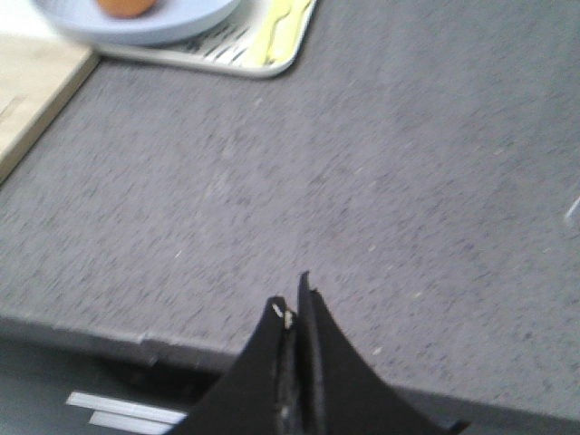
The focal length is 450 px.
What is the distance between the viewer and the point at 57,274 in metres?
0.298

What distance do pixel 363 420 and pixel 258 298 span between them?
0.747ft

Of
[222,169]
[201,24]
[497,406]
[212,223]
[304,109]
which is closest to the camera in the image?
[497,406]

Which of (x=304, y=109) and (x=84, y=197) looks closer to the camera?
(x=84, y=197)

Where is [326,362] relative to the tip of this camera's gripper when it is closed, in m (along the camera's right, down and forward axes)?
(0.004, -0.004, -0.036)

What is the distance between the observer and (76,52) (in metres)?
0.435

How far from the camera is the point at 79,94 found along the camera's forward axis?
415mm

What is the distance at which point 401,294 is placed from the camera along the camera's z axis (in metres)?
0.291

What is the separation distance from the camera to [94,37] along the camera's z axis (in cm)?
41.9

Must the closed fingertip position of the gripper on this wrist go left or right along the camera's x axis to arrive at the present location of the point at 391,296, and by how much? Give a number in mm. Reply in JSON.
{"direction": "right", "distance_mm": 64}

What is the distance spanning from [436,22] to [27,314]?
0.480 meters

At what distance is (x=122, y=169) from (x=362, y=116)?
0.210 meters

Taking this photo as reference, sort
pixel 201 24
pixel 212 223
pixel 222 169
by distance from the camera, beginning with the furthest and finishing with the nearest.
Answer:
pixel 201 24 > pixel 222 169 > pixel 212 223

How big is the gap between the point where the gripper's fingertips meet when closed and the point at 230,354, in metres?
0.165

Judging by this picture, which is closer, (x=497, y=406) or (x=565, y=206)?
(x=497, y=406)

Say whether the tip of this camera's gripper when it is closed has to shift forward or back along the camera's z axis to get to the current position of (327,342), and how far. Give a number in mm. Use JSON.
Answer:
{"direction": "back", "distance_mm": 29}

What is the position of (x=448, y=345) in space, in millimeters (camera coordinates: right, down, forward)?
(97, 83, 270)

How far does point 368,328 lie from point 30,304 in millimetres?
213

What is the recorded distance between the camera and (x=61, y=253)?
308mm

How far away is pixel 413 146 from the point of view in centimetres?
37.8

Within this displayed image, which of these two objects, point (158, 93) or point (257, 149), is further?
point (158, 93)

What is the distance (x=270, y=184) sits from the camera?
1.137ft

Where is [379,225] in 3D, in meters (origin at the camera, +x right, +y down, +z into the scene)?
(0.067, 0.013, 0.325)

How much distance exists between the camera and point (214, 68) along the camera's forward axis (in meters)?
0.432

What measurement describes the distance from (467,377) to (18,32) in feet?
1.734

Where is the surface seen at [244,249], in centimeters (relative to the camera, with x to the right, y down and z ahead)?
(-3.0, 3.0, 30.9)

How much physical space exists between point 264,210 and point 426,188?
0.128 meters
